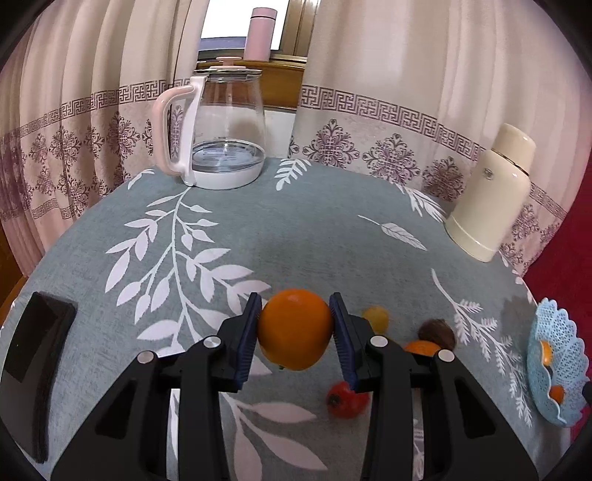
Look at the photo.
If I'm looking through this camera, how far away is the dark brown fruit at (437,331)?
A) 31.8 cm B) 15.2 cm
B
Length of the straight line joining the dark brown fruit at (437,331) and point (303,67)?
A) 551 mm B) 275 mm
A
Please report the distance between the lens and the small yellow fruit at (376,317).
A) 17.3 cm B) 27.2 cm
A
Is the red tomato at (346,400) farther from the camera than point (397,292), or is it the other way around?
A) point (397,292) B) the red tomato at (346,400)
A
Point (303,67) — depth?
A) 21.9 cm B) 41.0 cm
B
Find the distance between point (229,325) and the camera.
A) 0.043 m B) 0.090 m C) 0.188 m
B
